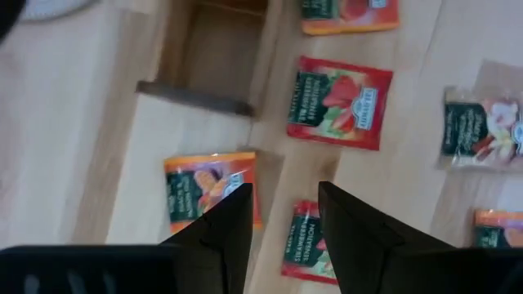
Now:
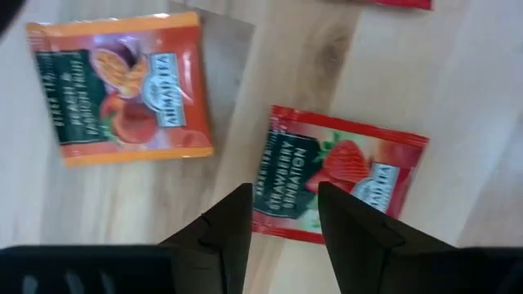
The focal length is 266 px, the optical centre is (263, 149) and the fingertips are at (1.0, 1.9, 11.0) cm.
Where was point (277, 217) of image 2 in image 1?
[299, 266]
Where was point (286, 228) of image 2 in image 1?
[304, 273]
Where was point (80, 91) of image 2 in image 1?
[186, 193]
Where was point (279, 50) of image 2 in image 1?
[297, 169]
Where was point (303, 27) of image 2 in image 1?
[311, 157]
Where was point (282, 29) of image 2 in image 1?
[300, 158]
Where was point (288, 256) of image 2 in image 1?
[306, 292]
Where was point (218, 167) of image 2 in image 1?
[263, 237]
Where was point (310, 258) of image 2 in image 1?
[321, 293]
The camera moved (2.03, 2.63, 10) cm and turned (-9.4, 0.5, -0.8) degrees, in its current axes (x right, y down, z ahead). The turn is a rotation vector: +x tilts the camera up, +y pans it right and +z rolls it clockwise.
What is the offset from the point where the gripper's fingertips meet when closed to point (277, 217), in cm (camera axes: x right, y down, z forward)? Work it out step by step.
In image 1: (299, 266)
Lens distortion: small, but the point shifts too little to triangulate reliably
Depth ≈ 13.7 cm
Right of the camera = (x − centre x) × depth ÷ focal length = (277 − 263) × 13.7 ÷ 266 = 0.7 cm
Down from the camera = (y − centre y) × depth ÷ focal length = (217 − 149) × 13.7 ÷ 266 = 3.5 cm
From the fingertips = (right, down, depth) − fingertips = (0.7, 3.5, 13.7) − (1.0, 1.9, 11.0) = (-0.3, 1.6, 2.7) cm
Would the fingertips close on that exact spot? no
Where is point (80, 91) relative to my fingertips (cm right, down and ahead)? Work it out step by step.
In image 1: (186, 193)
Lens distortion: small
With the camera's turn undone = (186, 193) rotated by (9.4, -0.5, 0.8) degrees = (184, 148)
Parallax in x = 184 − 80 = 104 px
Pixels from centre = 184 − 263 = -79 px
Depth = (focal length × move right − pixels from centre × move ahead) ÷ parallax = (266 × 2.03 − (-79) × 10) ÷ 104 = (539.98 − (-790)) ÷ 104 = 1329.98 ÷ 104 = 12.8 cm
Right of the camera = (x − centre x) × depth ÷ focal length = (80 − 263) × 12.8 ÷ 266 = -8.8 cm
Down from the camera = (y − centre y) × depth ÷ focal length = (91 − 149) × 12.8 ÷ 266 = -2.8 cm
From the fingertips = (right, down, depth) − fingertips = (-8.8, -2.8, 12.8) − (1.0, 1.9, 11.0) = (-9.8, -4.7, 1.8) cm
Would the fingertips close on that exact spot? no
